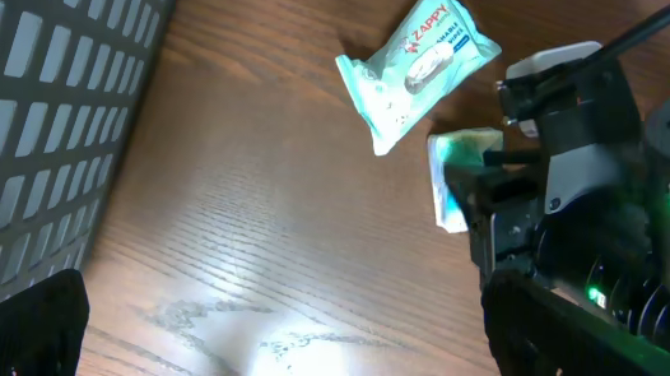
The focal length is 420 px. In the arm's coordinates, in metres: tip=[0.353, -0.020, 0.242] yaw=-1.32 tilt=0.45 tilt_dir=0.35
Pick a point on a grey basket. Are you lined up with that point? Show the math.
Grey basket: at (21, 1)
Where the gripper would land: (295, 186)
Error right in the picture ≈ -0.103 m
Error up in the picture ≈ 0.088 m
Picture right, in the arm's axes = (cos(yaw), sin(yaw)) = (cos(-1.32), sin(-1.32)) = (0.248, -0.969)
Picture up, in the arm's axes = (-sin(yaw), cos(yaw)) = (0.969, 0.248)
Move = error right * picture right + error up * picture up = -0.103 * (0.248, -0.969) + 0.088 * (0.969, 0.248) = (0.060, 0.122) m
Goal = tip + move = (0.353, -0.020) + (0.060, 0.122) = (0.413, 0.102) m
Length of the move = sqrt(0.060^2 + 0.122^2) = 0.136 m
Lined up (within 0.02 m)? 0.136 >= 0.02, so no
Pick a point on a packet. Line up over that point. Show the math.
Packet: at (437, 50)
Where the gripper would land: (295, 186)
Error right in the picture ≈ 0.102 m
Error up in the picture ≈ 0.104 m
Picture right, in the arm's axes = (cos(yaw), sin(yaw)) = (cos(-1.32), sin(-1.32)) = (0.248, -0.969)
Picture up, in the arm's axes = (-sin(yaw), cos(yaw)) = (0.969, 0.248)
Move = error right * picture right + error up * picture up = 0.102 * (0.248, -0.969) + 0.104 * (0.969, 0.248) = (0.126, -0.073) m
Goal = tip + move = (0.353, -0.020) + (0.126, -0.073) = (0.479, -0.093) m
Length of the move = sqrt(0.126^2 + (-0.073)^2) = 0.146 m
Lined up before the move (within 0.02 m)? 0.146 >= 0.02, so no
